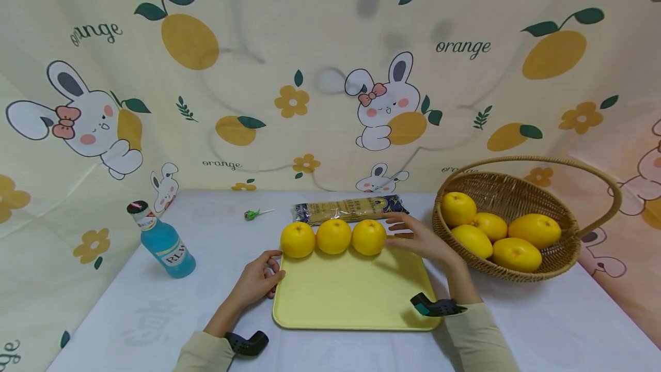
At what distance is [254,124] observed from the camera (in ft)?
1.746

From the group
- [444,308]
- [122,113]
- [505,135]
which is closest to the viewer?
[444,308]

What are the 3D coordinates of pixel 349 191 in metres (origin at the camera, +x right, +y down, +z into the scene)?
(0.072, 0.017, 0.731)

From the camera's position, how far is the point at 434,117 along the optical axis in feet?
1.710

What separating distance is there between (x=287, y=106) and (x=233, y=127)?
132 millimetres

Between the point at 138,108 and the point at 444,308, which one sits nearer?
the point at 444,308

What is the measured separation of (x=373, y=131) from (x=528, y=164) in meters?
0.438

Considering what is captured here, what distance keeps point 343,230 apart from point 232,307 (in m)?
0.250

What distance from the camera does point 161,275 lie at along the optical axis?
508 millimetres

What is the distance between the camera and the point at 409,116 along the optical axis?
51.4 cm

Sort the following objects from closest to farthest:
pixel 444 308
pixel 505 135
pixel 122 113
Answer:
pixel 444 308, pixel 122 113, pixel 505 135

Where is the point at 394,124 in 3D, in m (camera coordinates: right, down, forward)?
(0.150, -0.146, 0.529)

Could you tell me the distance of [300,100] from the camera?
49.5cm

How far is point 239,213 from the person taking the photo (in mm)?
657

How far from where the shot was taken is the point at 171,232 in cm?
45.1

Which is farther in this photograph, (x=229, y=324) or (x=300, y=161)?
(x=300, y=161)

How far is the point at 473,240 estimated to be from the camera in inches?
19.76

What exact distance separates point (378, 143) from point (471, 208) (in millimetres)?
253

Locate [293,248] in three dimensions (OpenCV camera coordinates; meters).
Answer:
(-0.065, 0.142, 0.507)

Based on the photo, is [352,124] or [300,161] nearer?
[352,124]

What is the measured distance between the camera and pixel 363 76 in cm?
45.7

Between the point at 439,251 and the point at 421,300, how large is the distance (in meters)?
0.093

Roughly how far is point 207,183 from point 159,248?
29.8 centimetres
